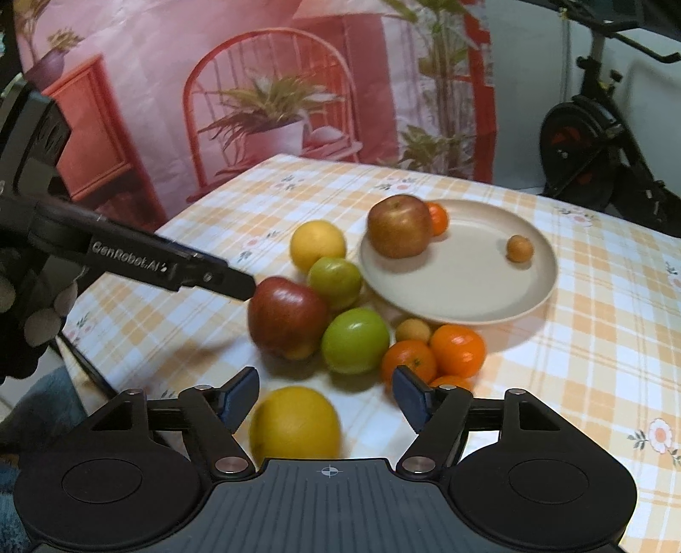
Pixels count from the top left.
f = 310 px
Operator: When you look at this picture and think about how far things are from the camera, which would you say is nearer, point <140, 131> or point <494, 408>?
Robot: The closer one is point <494, 408>.
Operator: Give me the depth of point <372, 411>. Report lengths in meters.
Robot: Roughly 0.208m.
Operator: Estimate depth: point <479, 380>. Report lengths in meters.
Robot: I'd estimate 0.206m.
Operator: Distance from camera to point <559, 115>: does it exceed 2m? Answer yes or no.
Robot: No
